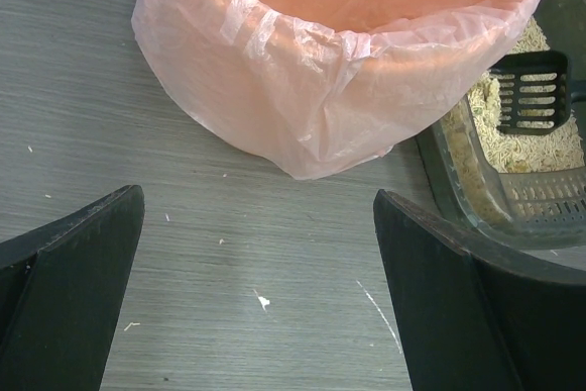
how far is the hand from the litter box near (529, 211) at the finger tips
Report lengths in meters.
About 0.324 m.
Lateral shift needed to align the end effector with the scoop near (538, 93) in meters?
0.310 m to the right.
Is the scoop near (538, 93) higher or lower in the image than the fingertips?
Higher.
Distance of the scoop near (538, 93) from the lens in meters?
About 0.437 m.
